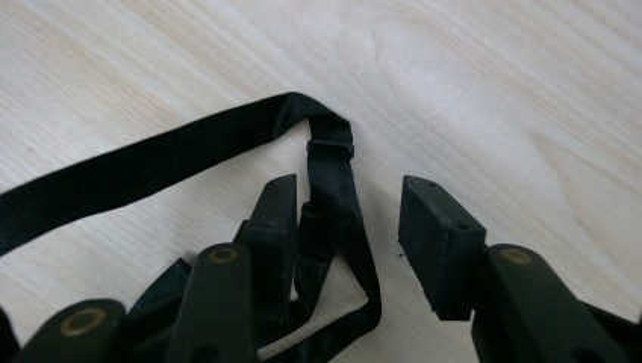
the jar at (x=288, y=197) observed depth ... not in view
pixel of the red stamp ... not visible
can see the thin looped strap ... 1
